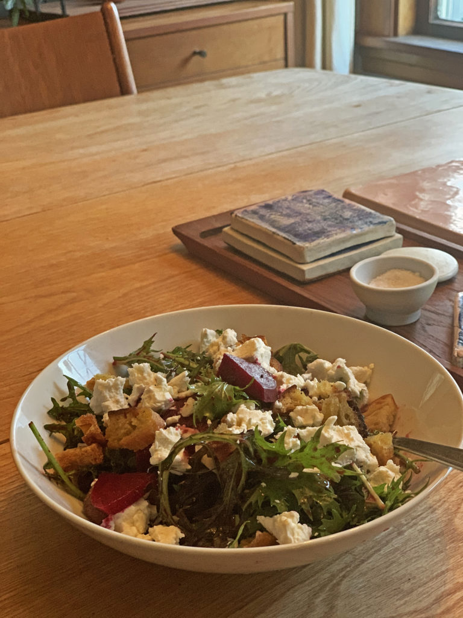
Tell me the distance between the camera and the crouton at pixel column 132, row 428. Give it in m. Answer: 0.539
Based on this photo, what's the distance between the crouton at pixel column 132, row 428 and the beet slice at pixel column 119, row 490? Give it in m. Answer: 0.039
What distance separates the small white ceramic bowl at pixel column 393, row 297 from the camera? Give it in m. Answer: 0.685
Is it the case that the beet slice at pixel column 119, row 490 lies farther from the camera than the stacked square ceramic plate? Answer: Nope
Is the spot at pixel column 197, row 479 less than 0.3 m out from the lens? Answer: Nope
